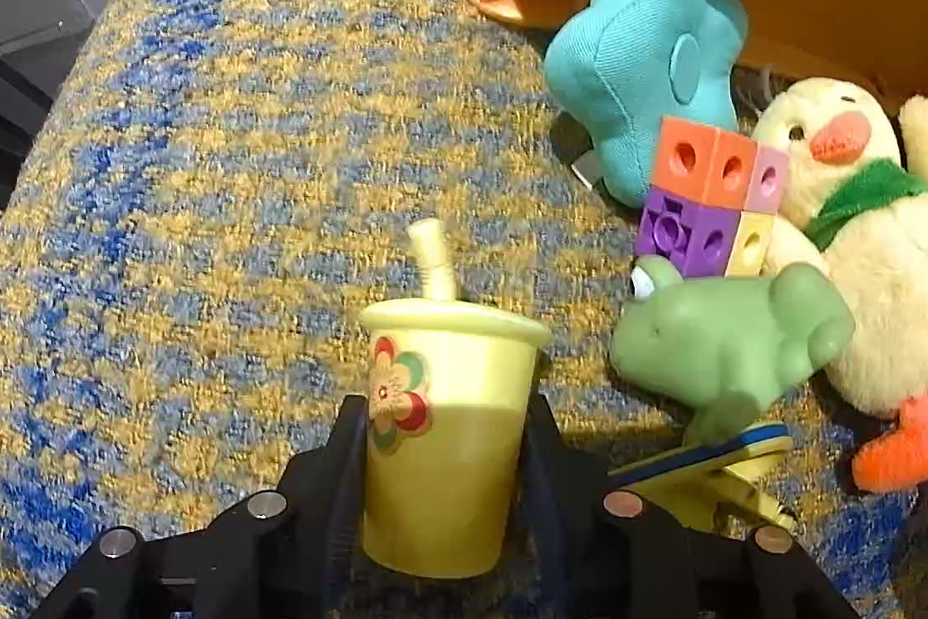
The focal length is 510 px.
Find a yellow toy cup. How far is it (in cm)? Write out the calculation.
Position in the image: (450, 368)
Edges: (369, 422), (518, 456)
Apparent size = √((518 − 369)² + (456 − 422)²) = 153 px
Physical size ≈ 3.2 cm
Depth = focal length × physical size ÷ apparent size = 510 × 3.2 ÷ 153 = 10.7 cm
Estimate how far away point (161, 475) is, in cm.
11.7
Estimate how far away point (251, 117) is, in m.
0.15
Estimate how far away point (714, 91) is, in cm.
13.2
